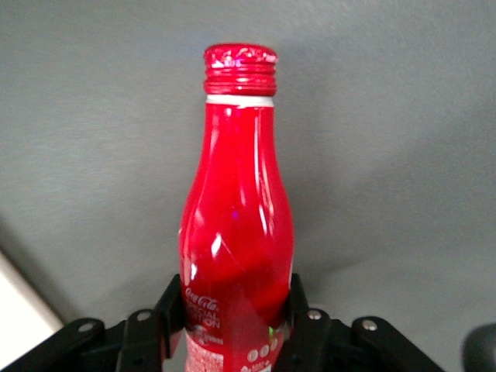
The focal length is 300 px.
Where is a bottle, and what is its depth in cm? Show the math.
Pixel: (236, 238)
Endpoints: (184, 207), (289, 207)
Apparent span = 289 - 184 = 105 px
Real span: about 4.2 cm
Distance = focal length * real span / apparent span = 300 * 4.2 / 105 = 12.0 cm
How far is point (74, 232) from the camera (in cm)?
17.0
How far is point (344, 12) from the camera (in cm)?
13.7
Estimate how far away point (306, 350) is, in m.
0.081
